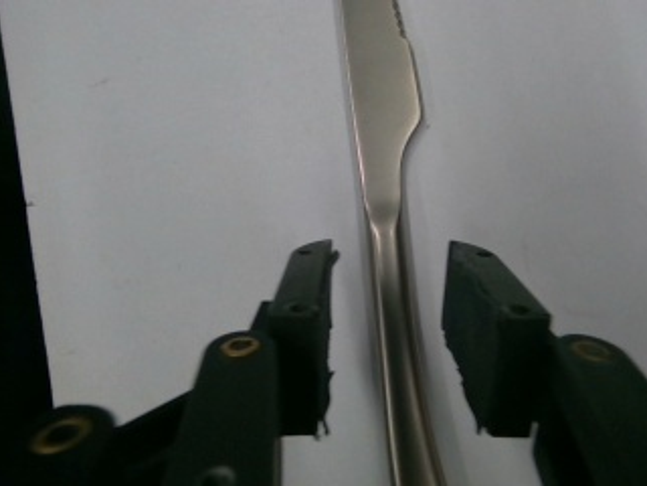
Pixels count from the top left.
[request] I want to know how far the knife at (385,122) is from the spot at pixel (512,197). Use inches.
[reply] 1.8
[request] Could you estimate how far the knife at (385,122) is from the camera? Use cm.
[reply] 13.6
